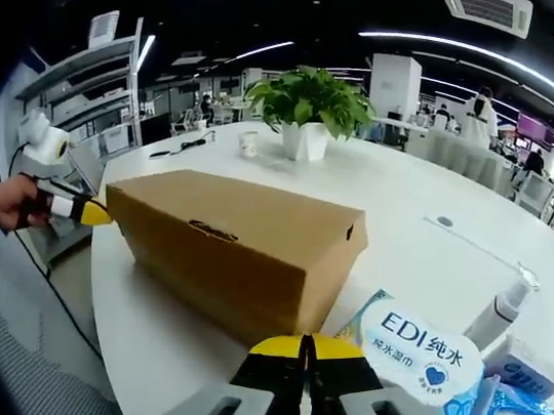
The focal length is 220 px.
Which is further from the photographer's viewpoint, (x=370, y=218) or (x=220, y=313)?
(x=370, y=218)

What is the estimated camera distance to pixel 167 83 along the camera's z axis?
5183mm

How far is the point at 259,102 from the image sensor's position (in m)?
0.624

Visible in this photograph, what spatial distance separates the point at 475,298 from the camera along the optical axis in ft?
0.605

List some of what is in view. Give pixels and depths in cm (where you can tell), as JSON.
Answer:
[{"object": "white tube", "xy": [501, 313]}, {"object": "EDI tissue pack", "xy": [419, 355], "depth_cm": 9.6}, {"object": "shoe box", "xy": [235, 246], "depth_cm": 11.5}, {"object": "small carton", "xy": [520, 364]}]

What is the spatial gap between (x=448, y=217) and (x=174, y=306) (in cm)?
54.2

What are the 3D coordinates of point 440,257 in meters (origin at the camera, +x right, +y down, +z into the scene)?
(0.260, 0.074, 0.267)

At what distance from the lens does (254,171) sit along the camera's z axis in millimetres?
596

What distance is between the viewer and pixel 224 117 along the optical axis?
5.469 meters

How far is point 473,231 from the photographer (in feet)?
1.072

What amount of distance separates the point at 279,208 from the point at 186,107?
22.817ft

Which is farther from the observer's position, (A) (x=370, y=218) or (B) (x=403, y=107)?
(B) (x=403, y=107)

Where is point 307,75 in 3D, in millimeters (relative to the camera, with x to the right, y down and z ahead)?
(66, -354, 493)

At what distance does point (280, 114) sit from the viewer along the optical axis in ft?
1.984

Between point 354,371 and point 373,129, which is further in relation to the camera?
point 373,129

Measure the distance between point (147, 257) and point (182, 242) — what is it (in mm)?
118

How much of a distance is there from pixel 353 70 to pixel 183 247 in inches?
270.65

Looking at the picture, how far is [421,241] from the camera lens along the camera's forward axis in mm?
307
